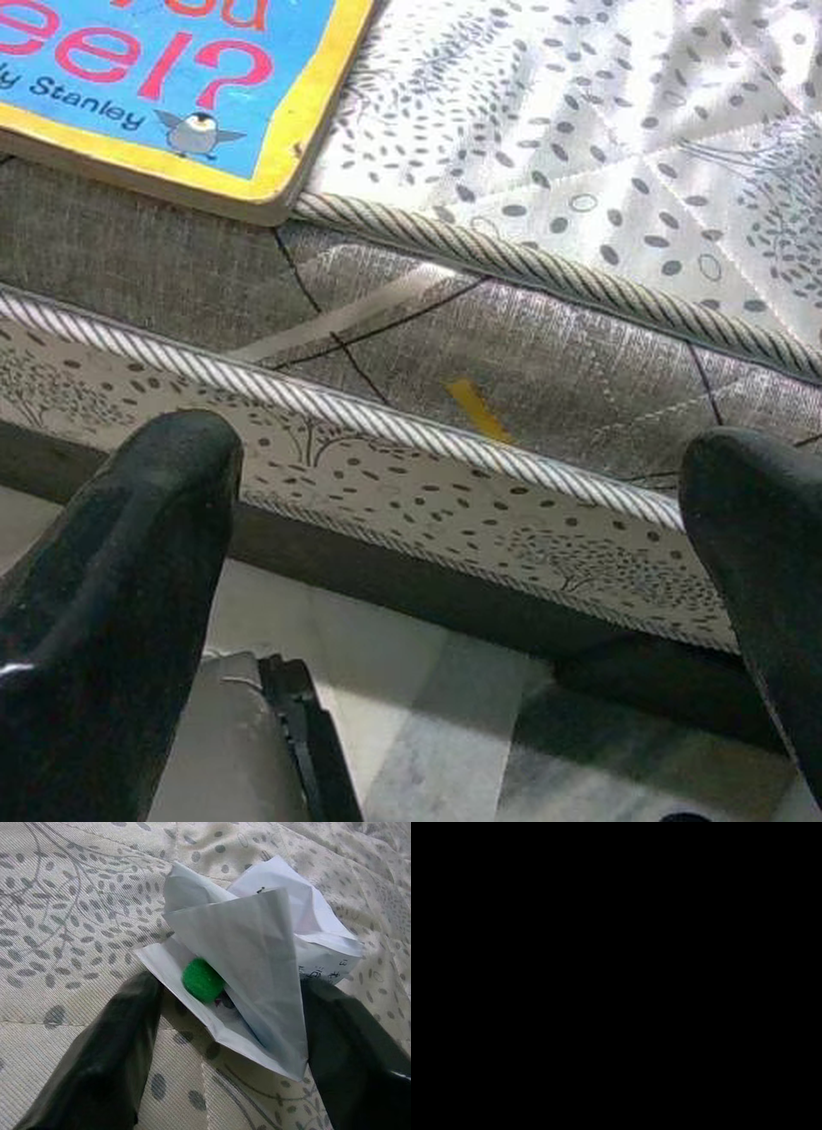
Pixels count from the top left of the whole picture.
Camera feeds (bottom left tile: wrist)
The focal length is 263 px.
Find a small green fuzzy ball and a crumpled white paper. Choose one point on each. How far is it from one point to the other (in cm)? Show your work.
Small green fuzzy ball: at (202, 978), depth ≈ 10.0 cm
Crumpled white paper: at (256, 950), depth ≈ 8.1 cm
Offset in the image plane ≈ 1.9 cm
Depth offset = 10.0 − 8.1 = 1.9 cm
Straight-line distance = √(offset in the image plane² + depth offset²) = √(1.9² + 1.9²) = 2.7 cm
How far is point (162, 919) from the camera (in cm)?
12.0
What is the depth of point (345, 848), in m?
0.263
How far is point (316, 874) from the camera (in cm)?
20.3
